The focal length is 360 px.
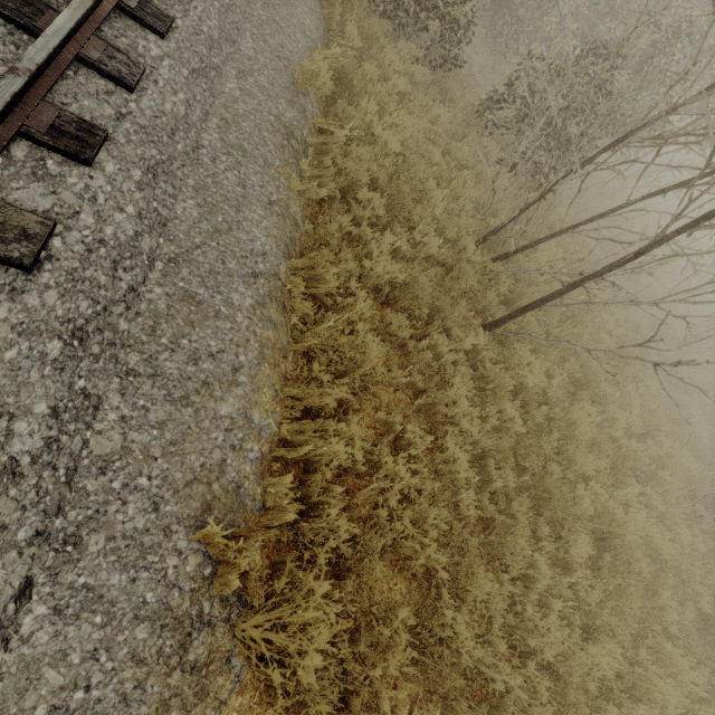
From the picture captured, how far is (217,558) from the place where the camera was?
2.27m

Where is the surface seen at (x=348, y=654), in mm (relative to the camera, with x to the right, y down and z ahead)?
(-75, 2356, 2840)

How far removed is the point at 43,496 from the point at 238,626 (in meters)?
1.43

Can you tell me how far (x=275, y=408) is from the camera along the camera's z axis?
324cm

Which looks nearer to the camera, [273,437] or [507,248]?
[273,437]

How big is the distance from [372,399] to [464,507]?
66.0 inches

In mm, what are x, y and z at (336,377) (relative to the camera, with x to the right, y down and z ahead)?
(-233, 220, 4023)

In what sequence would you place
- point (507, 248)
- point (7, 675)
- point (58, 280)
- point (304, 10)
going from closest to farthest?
point (7, 675) < point (58, 280) < point (304, 10) < point (507, 248)

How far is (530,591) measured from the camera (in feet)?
13.9

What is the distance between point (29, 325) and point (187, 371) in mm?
896

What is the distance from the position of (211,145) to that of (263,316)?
1.88 m

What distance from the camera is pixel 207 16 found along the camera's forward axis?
4.12 meters

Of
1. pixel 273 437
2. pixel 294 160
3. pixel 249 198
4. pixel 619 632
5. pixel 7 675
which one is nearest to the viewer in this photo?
pixel 7 675

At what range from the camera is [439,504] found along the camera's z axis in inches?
153

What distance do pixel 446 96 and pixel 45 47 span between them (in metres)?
8.90

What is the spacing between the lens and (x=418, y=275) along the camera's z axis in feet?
16.1

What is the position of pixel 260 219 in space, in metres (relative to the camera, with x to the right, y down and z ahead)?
(-0.98, -1.40, 3.62)

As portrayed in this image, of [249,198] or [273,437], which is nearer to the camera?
[273,437]

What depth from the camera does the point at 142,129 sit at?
301 cm

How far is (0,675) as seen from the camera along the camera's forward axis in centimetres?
163

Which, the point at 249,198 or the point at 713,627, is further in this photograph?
the point at 713,627

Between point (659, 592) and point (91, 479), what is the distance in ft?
25.6

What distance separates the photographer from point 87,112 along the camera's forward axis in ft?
9.11
